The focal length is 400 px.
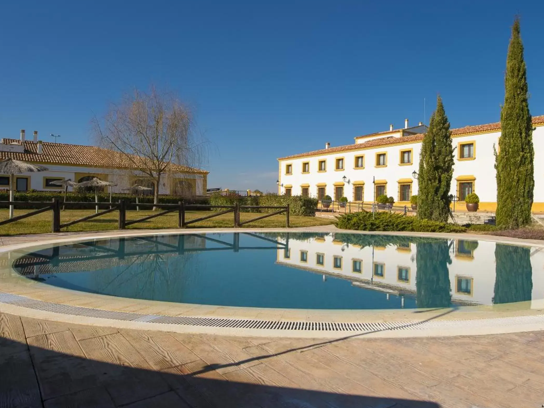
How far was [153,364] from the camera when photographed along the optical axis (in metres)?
2.98

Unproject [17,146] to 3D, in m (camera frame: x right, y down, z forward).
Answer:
(-23.14, -5.44, 39.67)

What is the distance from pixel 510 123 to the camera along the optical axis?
15.6 metres

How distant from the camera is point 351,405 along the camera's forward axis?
233 centimetres

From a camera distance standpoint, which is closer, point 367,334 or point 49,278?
point 367,334

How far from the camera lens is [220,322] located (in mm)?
4029

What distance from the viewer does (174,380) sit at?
2710 millimetres

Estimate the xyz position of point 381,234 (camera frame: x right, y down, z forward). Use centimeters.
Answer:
(412, 114, 1476)

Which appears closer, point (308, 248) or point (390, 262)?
point (390, 262)

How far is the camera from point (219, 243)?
473 inches

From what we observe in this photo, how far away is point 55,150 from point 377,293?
44.2m

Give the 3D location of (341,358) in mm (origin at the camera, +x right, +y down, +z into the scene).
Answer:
(530, 1155, 3039)

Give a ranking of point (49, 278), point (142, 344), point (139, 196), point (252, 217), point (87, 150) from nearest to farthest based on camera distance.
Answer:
point (142, 344) < point (49, 278) < point (252, 217) < point (139, 196) < point (87, 150)

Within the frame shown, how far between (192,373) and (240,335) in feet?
2.67

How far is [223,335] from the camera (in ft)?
11.8

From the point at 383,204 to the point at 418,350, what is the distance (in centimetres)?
2741

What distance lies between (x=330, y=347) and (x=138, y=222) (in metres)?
12.7

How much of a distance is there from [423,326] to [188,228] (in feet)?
41.5

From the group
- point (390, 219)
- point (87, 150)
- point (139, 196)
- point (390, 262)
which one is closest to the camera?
point (390, 262)

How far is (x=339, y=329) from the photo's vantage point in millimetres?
3788

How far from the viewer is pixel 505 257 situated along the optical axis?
954 centimetres

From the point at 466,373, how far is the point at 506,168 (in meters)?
15.7

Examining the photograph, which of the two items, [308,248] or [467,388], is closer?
[467,388]
